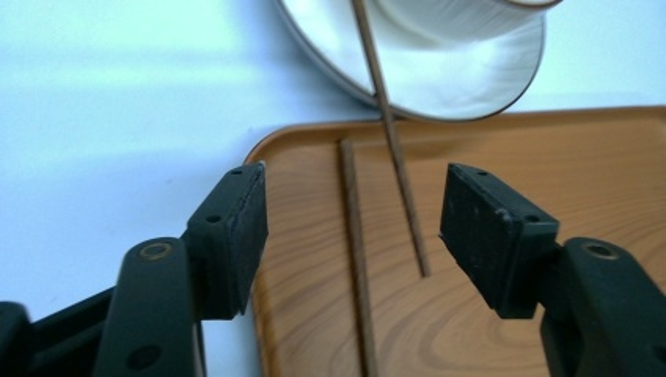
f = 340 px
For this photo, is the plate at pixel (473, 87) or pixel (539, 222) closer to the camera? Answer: pixel (539, 222)
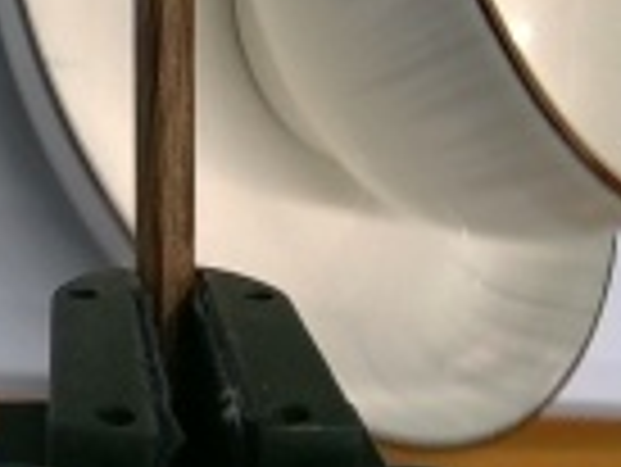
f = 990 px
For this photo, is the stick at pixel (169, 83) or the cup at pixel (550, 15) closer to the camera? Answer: the stick
